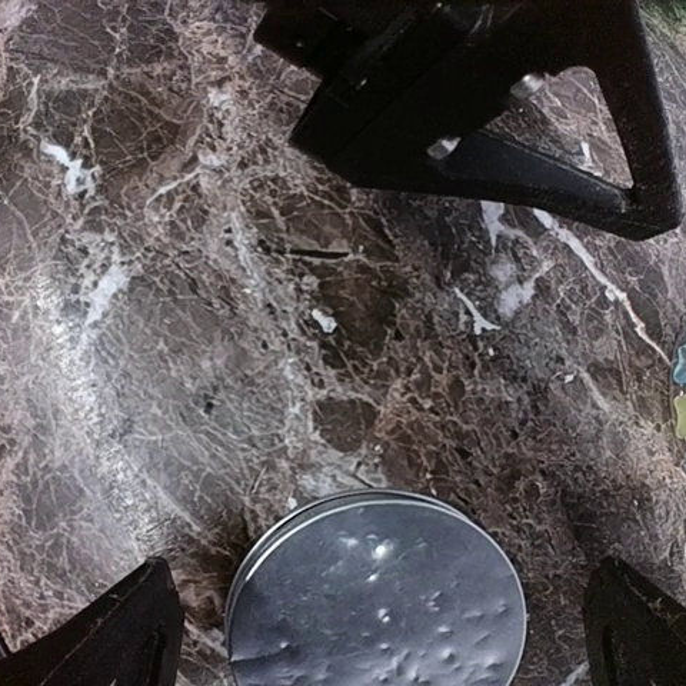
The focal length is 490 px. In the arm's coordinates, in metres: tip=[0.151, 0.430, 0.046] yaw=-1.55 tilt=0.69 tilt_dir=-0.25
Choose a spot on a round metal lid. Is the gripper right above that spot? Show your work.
Round metal lid: pixel (373, 586)
Where the gripper would land: (364, 568)
Gap right in the picture ≈ 0.003 m
Gap up in the picture ≈ -0.005 m
Picture right, in the arm's axes = (cos(yaw), sin(yaw)) = (cos(-1.55), sin(-1.55)) = (0.021, -1.000)
Picture up, in the arm's axes = (-sin(yaw), cos(yaw)) = (1.000, 0.021)
Move = gap right × picture right + gap up × picture up = 0.003 × (0.021, -1.000) + (-0.005) × (1.000, 0.021) = (-0.005, -0.003) m
New position = tip + move = (0.151, 0.430) + (-0.005, -0.003) = (0.146, 0.427) m
Length of the move = √((-0.005)² + (-0.003)²) = 0.006 m
Lined up (within 0.02 m)? 0.006 < 0.02, so yes
